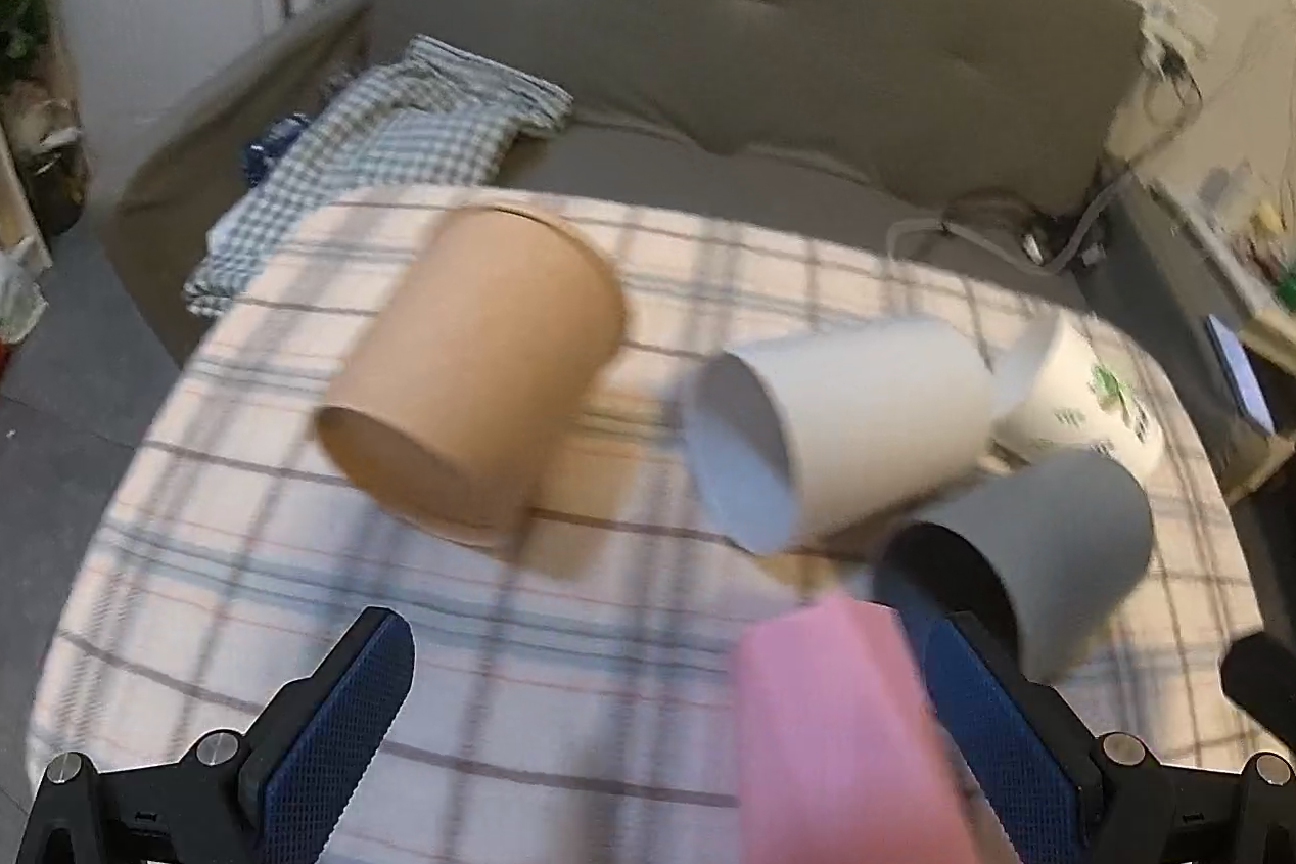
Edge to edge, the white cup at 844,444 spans 67 mm.
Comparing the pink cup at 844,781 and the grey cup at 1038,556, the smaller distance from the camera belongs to the pink cup.
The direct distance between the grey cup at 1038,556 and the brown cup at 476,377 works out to 168 mm.
